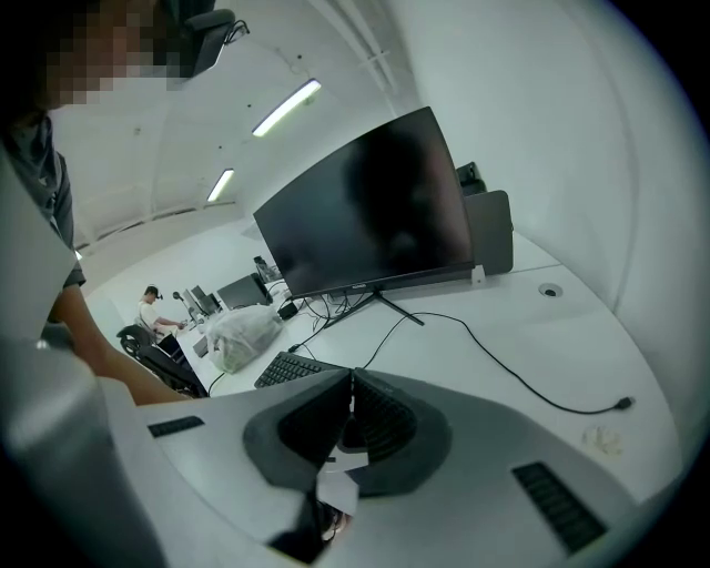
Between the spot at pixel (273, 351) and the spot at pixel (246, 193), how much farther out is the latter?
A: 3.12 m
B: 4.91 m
A
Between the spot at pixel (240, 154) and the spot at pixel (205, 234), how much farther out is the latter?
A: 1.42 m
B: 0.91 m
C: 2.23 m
B
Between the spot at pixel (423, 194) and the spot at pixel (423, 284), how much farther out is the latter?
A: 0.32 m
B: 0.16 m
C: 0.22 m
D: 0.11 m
C
